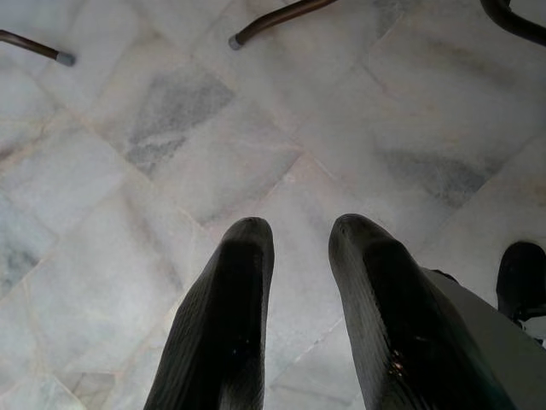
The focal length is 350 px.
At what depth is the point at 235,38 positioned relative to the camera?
0.671 metres

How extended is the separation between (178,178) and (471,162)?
0.562 m

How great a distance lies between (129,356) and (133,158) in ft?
1.367

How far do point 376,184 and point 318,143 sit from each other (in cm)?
13.5

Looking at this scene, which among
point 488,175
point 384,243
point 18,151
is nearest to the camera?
point 384,243

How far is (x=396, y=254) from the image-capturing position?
2.80 inches

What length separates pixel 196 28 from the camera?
72.3 centimetres

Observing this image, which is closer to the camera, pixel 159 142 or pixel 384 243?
pixel 384 243

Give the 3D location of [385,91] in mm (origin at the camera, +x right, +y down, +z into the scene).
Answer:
(209, -212, 653)

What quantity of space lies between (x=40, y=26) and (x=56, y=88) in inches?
6.74

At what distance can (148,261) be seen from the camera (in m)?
0.721

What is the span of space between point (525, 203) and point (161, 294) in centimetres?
71.0

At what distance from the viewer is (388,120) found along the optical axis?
2.133 feet

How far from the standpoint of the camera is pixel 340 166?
66.0 cm

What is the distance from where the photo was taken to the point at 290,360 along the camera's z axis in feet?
2.169

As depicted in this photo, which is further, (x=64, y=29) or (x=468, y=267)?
(x=64, y=29)

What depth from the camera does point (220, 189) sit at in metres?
0.698

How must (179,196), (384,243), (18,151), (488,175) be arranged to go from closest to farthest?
(384,243)
(488,175)
(179,196)
(18,151)

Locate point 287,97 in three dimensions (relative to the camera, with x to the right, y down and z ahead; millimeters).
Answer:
(25, -209, 682)

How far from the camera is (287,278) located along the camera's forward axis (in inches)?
26.32

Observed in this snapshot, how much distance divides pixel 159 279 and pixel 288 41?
1.801ft

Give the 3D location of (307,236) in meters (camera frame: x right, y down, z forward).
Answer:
(0.063, 0.062, 0.665)

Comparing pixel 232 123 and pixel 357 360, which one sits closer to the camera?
pixel 357 360
